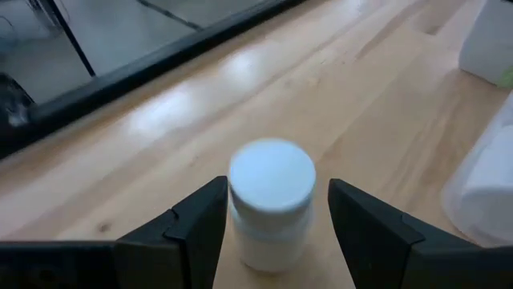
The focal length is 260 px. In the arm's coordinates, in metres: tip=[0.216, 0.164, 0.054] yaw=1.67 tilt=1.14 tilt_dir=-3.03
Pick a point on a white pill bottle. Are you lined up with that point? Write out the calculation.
White pill bottle: at (271, 176)
Going straight down, the gripper lands at: (282, 192)
Error right in the picture: about -0.005 m
Error up in the picture: about 0.004 m
Picture right, in the arm's axes = (cos(yaw), sin(yaw)) = (cos(1.67), sin(1.67)) = (-0.099, 0.995)
Picture up, in the arm's axes = (-sin(yaw), cos(yaw)) = (-0.995, -0.099)
Move = error right * picture right + error up * picture up = -0.005 * (-0.099, 0.995) + 0.004 * (-0.995, -0.099) = (-0.003, -0.005) m
Goal = tip + move = (0.216, 0.164) + (-0.003, -0.005) = (0.213, 0.159) m
Length of the move = sqrt((-0.003)^2 + (-0.005)^2) = 0.006 m
Lined up (within 0.02 m)? 0.006 < 0.02, so yes
